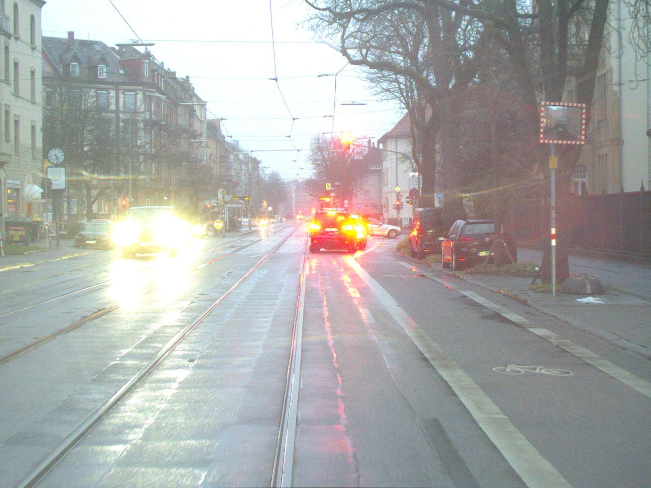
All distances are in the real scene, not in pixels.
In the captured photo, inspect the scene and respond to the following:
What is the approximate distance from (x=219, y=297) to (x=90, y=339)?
7.98m

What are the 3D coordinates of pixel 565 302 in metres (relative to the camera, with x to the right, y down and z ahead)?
(4.10, 1.00, 23.85)

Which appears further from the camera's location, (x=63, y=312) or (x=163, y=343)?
(x=63, y=312)

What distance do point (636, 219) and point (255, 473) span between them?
107ft

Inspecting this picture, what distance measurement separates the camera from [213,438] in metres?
9.62

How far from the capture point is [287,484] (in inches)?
318

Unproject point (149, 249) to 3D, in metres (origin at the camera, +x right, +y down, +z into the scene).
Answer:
(-6.47, 0.18, 51.38)

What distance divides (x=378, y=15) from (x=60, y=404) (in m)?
35.4

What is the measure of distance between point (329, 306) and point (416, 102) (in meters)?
44.7

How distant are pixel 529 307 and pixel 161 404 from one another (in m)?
12.9

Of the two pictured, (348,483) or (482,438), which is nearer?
(348,483)

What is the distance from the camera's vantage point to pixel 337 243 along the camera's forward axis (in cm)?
5721

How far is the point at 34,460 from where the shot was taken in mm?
8729

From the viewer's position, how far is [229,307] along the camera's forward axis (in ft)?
73.8

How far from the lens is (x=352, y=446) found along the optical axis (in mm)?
9207

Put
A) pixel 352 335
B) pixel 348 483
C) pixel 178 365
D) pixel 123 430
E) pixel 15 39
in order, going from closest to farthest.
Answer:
pixel 348 483, pixel 123 430, pixel 178 365, pixel 352 335, pixel 15 39

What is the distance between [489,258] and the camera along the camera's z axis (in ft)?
125

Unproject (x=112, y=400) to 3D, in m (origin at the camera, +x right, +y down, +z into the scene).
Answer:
(-1.76, 1.28, 11.47)

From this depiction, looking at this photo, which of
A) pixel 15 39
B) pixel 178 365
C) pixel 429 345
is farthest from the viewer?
pixel 15 39

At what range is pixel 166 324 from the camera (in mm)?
18647

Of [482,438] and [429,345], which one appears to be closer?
[482,438]

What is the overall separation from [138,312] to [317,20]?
2653 centimetres

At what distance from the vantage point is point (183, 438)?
31.2ft
